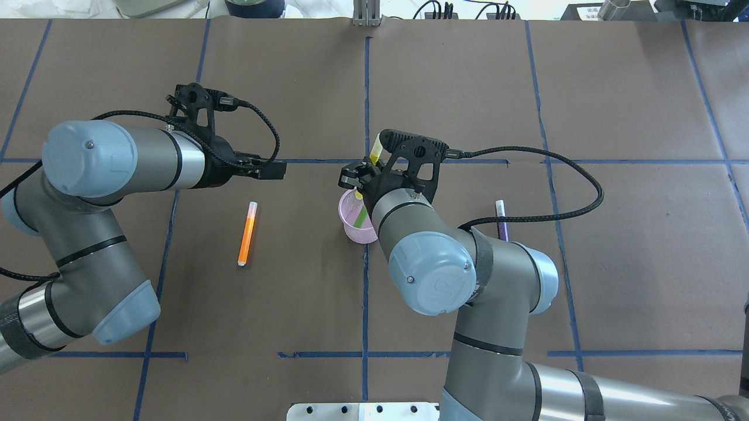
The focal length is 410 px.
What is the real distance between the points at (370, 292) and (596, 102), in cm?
68.9
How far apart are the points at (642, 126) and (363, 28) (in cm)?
69.7
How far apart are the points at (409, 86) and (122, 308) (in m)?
0.746
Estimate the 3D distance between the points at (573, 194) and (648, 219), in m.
0.159
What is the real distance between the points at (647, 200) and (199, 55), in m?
1.071
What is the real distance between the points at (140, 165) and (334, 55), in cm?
67.2
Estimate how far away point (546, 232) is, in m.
0.847
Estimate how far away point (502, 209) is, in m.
0.854
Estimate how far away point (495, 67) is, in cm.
98.9
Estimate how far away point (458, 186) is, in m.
0.877
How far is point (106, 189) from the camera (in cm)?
41.6
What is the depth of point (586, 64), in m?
0.991
